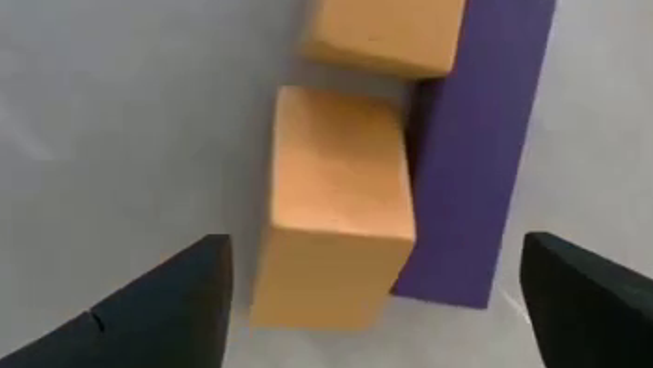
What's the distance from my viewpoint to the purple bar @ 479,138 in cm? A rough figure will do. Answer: approximately 13 cm
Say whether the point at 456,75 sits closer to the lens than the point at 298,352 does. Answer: yes
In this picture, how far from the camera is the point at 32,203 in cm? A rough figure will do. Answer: approximately 14 cm
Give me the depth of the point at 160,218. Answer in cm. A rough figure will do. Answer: approximately 14 cm
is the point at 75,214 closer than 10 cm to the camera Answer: no
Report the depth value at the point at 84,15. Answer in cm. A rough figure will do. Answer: approximately 14 cm
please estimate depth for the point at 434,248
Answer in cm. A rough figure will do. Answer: approximately 14 cm
